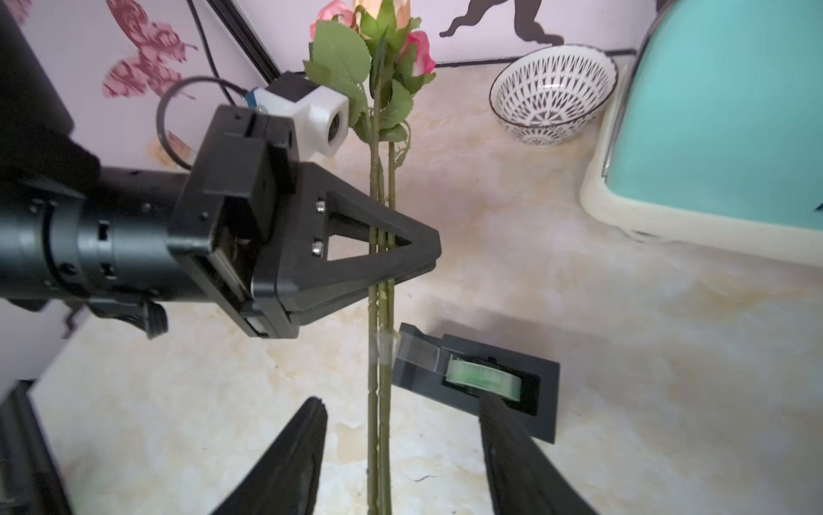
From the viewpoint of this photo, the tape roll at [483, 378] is 0.180 m away.
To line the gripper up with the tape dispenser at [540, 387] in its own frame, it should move 0.085 m to the right and 0.063 m down.
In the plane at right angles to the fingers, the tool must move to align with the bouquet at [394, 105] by 0.007 m to the left and 0.080 m up.
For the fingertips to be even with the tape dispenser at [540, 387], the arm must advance 0.062 m.
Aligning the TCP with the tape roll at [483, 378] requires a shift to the right.
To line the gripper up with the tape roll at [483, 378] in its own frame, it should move 0.051 m to the right and 0.061 m down.
